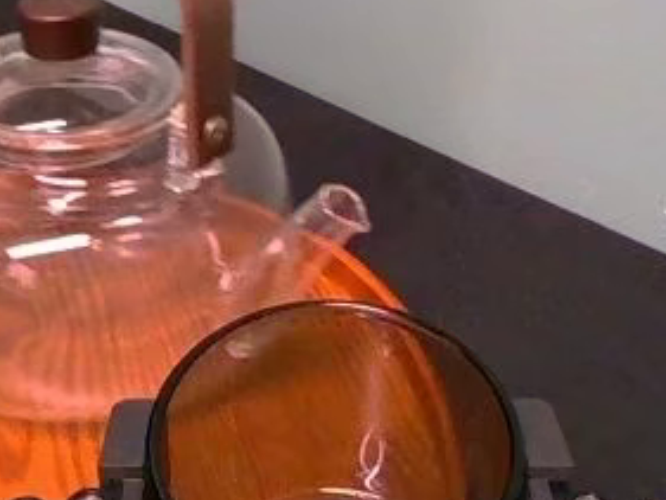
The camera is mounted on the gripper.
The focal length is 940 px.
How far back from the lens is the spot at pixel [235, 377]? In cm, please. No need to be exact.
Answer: 19cm.
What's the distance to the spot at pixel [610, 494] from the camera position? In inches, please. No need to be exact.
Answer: 12in.
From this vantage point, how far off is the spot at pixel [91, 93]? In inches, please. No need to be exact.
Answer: 11in.
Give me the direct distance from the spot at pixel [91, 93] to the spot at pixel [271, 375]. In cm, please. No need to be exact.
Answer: 13cm.
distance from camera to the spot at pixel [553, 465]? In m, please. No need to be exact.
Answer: 0.17m.
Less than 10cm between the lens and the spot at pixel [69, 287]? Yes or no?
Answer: No.
